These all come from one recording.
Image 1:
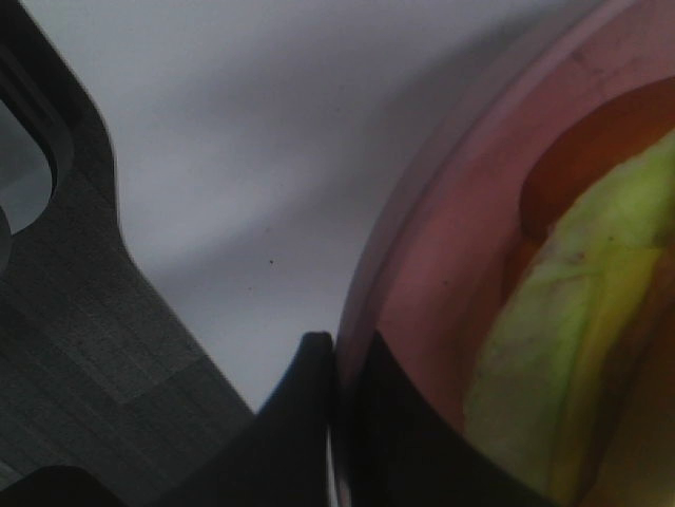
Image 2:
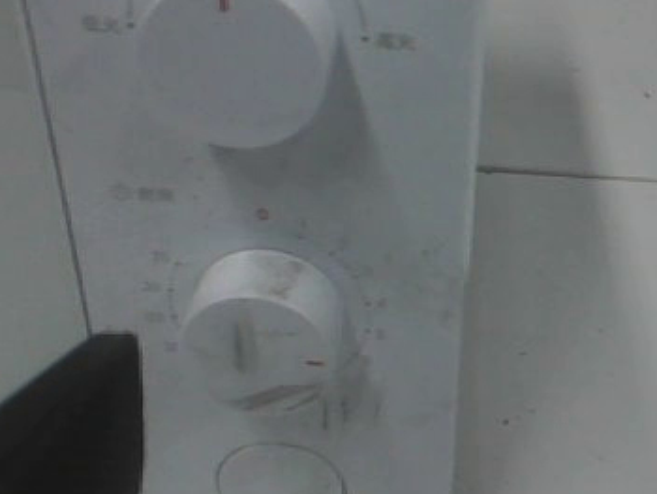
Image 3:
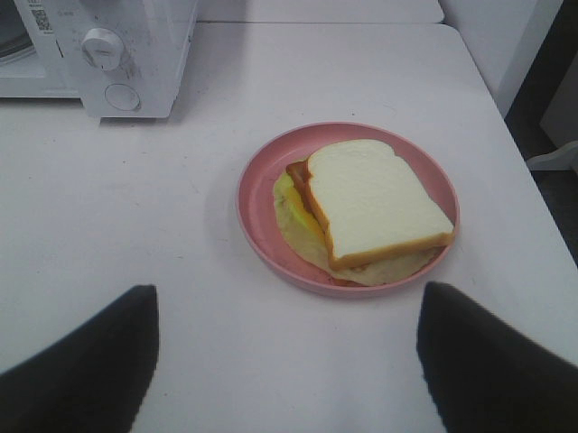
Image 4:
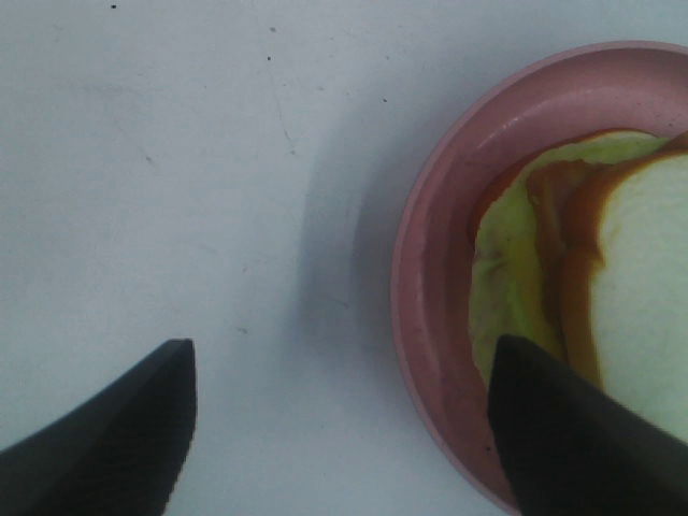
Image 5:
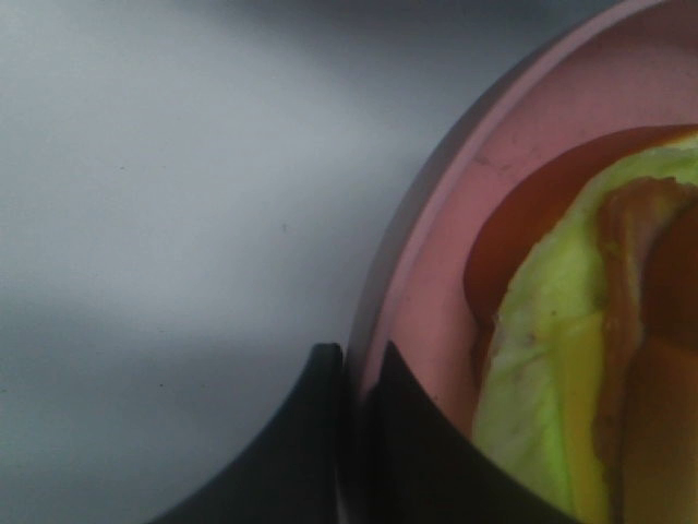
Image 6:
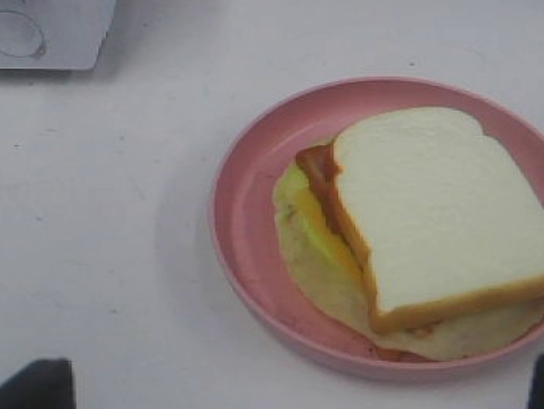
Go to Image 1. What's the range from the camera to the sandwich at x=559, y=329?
approximately 11.7 cm
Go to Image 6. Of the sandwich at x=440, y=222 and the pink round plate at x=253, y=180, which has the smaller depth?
the sandwich
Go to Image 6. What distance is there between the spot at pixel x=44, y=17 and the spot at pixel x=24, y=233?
approximately 13.7 cm
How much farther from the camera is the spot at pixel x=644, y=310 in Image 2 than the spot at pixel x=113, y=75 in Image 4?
17.8 cm
